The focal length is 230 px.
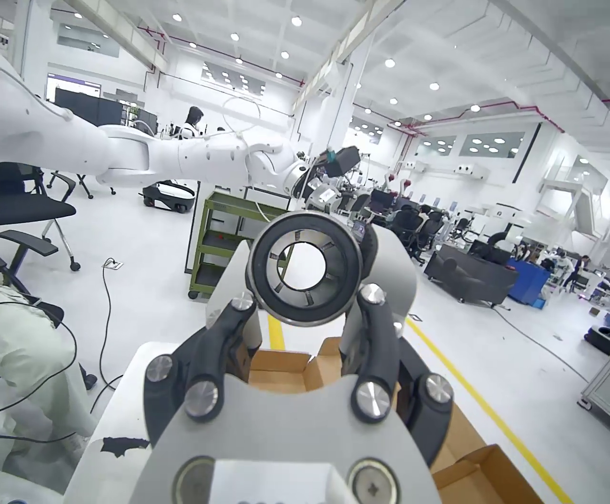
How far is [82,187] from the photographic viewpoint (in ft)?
9.789

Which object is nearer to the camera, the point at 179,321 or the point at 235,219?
the point at 179,321

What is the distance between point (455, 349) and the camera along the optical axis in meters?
2.018

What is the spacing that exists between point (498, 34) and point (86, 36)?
864.3 cm

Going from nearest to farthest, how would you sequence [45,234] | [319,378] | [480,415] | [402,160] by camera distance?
[319,378] < [480,415] < [45,234] < [402,160]

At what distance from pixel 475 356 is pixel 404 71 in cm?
532.5

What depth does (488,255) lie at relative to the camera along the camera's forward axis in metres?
2.966

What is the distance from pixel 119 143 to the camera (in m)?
0.409

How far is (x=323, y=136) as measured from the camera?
171.32 inches

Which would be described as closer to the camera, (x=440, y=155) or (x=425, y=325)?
(x=425, y=325)

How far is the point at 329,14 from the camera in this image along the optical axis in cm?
377.6

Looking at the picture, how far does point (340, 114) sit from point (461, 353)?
4.080m

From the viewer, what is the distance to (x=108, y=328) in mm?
1242

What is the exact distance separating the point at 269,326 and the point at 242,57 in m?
7.275

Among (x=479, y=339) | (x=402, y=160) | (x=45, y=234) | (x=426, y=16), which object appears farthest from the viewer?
(x=402, y=160)

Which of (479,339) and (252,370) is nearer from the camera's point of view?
(252,370)

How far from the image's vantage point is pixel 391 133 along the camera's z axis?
20.358ft

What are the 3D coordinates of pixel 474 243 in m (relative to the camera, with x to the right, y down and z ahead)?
(2.435, -0.004, 3.017)

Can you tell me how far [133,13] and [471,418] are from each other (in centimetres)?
868.5

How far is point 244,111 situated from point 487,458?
737.4 cm

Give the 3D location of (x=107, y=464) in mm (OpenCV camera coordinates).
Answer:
(-301, 350, 323)

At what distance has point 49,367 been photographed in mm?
555

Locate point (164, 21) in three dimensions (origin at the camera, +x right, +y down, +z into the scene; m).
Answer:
(-3.174, -5.306, 5.019)
